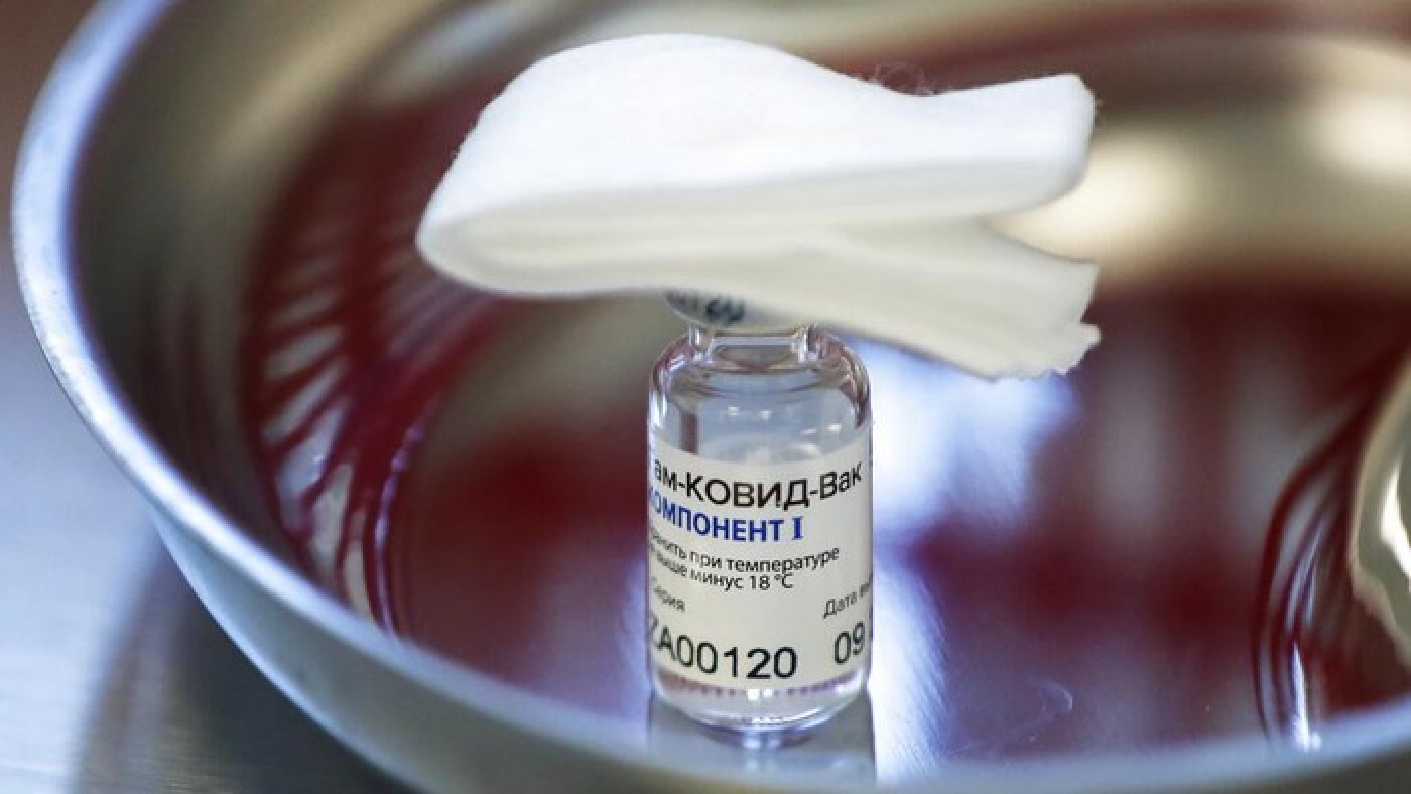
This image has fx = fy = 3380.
(1) For a two-finger grasp, how wide is the vaccine vial @ (756, 520)? Tell me briefly.
Solution: My estimate is 1.6 centimeters.
(2) For a two-finger grasp, how wide is the vial label @ (760, 567)? Tell me briefly.
Solution: My estimate is 1.7 centimeters.
(3) At what distance from the camera does the vial neck appear? Tell me briefly.
Solution: Roughly 24.7 centimeters from the viewpoint.
(4) Longest dimension, the white gauze pad @ (775, 198) vs the vial bottom: which is greater? Tell me briefly.
Solution: The white gauze pad, at its longest.
